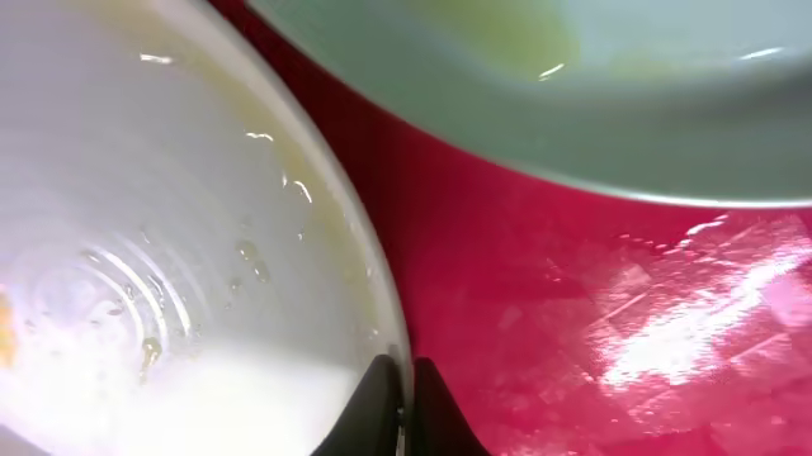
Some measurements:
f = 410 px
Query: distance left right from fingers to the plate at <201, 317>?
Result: left by 0.050 m
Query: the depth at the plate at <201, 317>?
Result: 0.101 m
